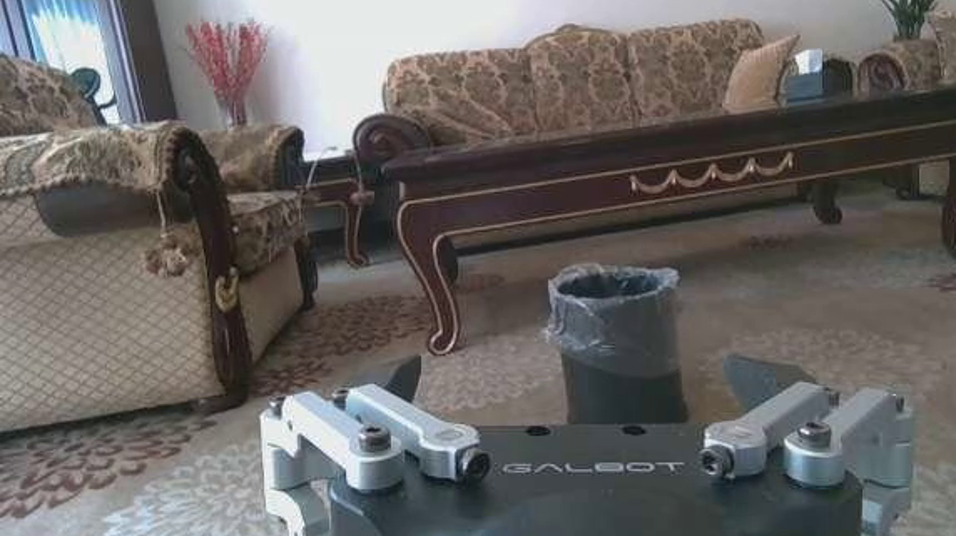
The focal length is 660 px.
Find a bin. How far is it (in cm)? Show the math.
Position in the image: (617, 343)
Opposite edges: (556, 348), (678, 340)
Apparent span = sqrt((678 - 556)^2 + (348 - 340)^2) = 122 px
Actual span ≈ 21.2 cm
Depth = focal length * actual span / apparent span = 660 * 21.2 / 122 = 114.7 cm
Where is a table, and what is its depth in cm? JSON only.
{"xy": [702, 151], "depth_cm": 172.3}
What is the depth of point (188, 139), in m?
1.360
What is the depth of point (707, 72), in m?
3.501
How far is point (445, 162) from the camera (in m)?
1.606
